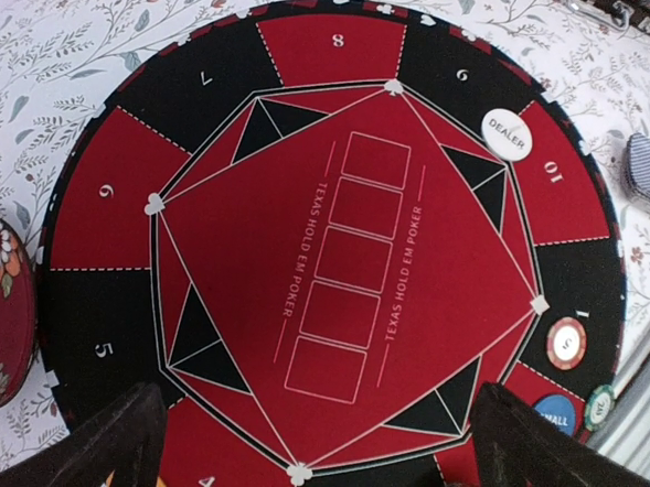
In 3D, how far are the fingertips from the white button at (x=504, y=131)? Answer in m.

0.266

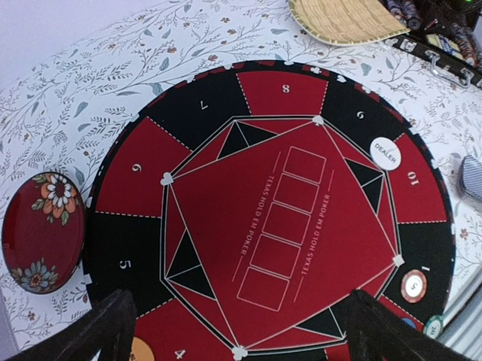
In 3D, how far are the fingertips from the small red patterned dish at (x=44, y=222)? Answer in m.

0.306

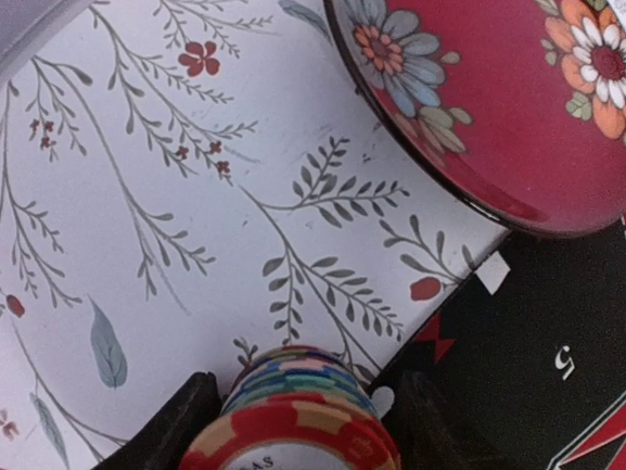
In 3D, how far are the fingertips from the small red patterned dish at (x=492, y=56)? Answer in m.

0.129

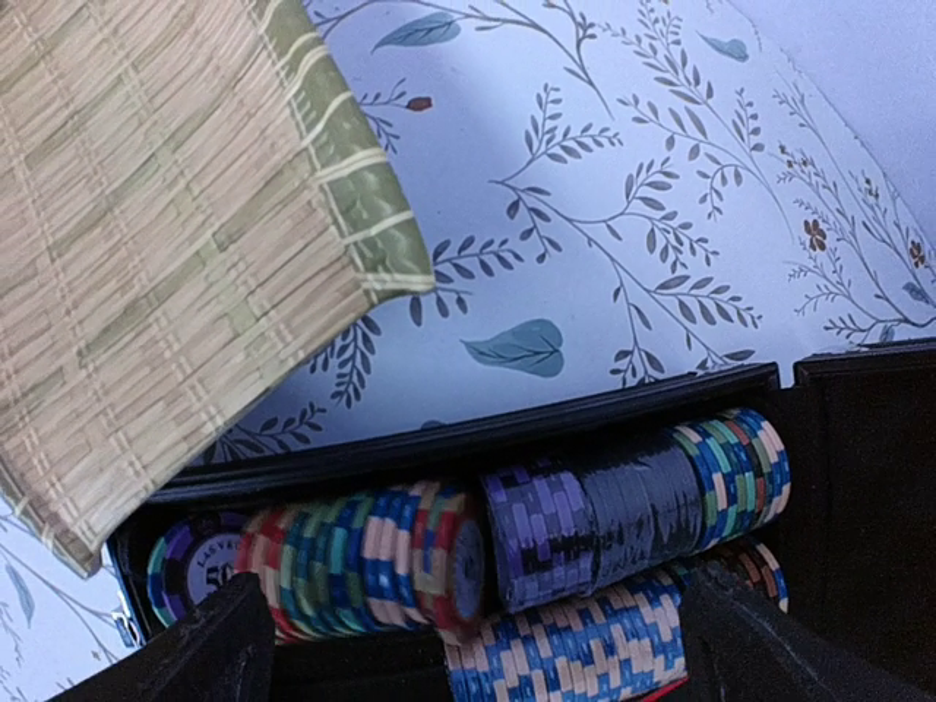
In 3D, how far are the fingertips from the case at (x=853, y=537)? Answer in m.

0.126

